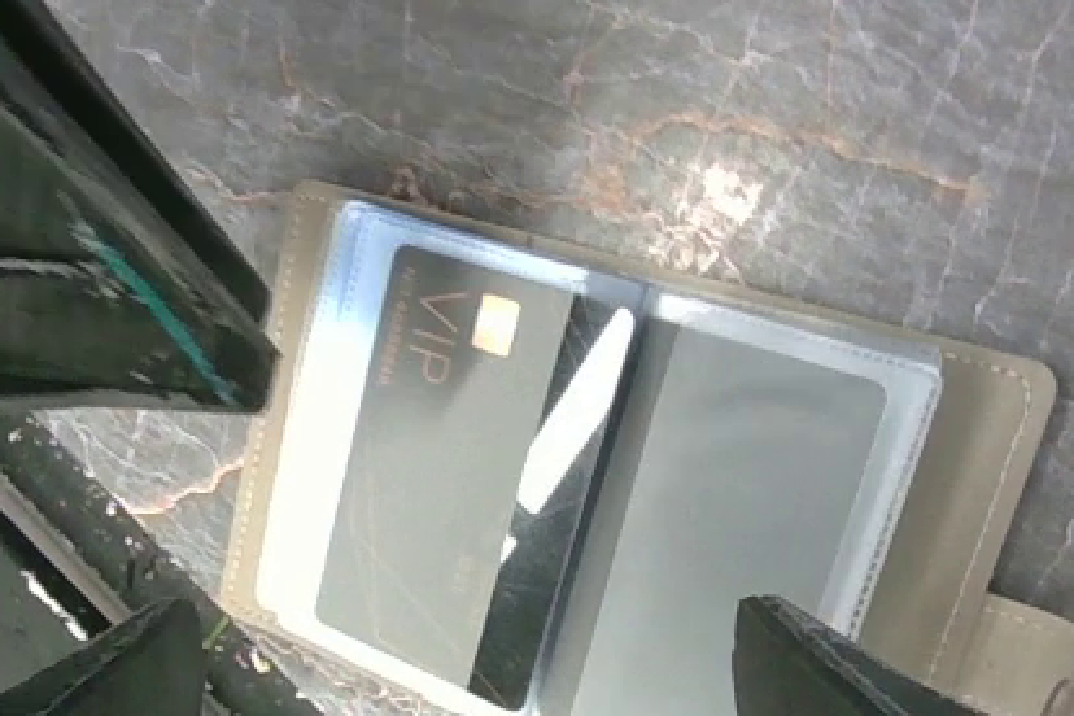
1. how long the thin dark credit card in real life
Report lengths in inches. Leave out the unit.
3.3
2. the depth at the thin dark credit card in inches? Leave out the unit.
9.3
